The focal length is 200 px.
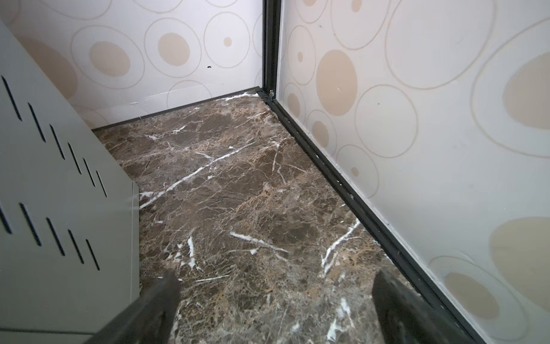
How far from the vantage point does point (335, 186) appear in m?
0.356

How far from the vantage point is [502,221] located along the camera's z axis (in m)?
0.213

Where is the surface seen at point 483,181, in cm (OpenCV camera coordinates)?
(22.8, 0.9, 21.6)

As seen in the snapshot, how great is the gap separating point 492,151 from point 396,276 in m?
0.172

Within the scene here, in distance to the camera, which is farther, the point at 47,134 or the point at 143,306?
the point at 47,134

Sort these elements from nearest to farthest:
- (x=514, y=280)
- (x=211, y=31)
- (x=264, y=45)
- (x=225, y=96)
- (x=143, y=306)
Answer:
(x=143, y=306), (x=514, y=280), (x=211, y=31), (x=264, y=45), (x=225, y=96)

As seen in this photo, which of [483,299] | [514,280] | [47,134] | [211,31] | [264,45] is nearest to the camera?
[47,134]

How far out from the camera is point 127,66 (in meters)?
0.387

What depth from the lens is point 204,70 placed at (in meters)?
0.455

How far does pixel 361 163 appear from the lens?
1.198ft

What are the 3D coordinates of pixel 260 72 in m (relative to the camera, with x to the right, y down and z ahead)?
(-0.037, -0.245, 0.525)

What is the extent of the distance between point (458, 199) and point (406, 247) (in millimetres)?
126

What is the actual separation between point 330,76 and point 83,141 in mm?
363

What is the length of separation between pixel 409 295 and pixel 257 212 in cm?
24.5

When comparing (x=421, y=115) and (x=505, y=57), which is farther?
(x=421, y=115)

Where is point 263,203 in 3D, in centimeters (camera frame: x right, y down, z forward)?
(-1.8, 4.7, 31.6)

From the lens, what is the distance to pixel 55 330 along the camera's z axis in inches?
5.06

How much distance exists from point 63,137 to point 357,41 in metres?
0.365

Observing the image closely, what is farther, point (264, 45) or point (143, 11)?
point (264, 45)

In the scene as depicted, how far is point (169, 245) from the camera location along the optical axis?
27.3 centimetres

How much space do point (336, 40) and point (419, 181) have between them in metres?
0.242

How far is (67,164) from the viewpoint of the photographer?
0.180 m

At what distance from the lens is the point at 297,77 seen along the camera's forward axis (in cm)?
45.1
